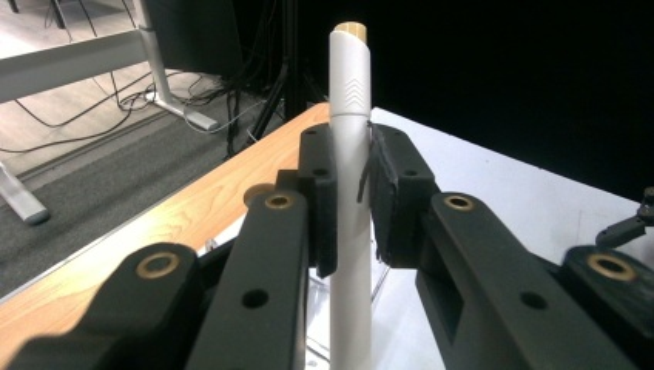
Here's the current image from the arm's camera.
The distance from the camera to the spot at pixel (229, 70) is 1.77 m.
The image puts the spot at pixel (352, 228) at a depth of 0.10 m.
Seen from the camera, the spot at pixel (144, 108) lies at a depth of 1.76 m.
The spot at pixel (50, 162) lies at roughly 1.38 m from the camera.
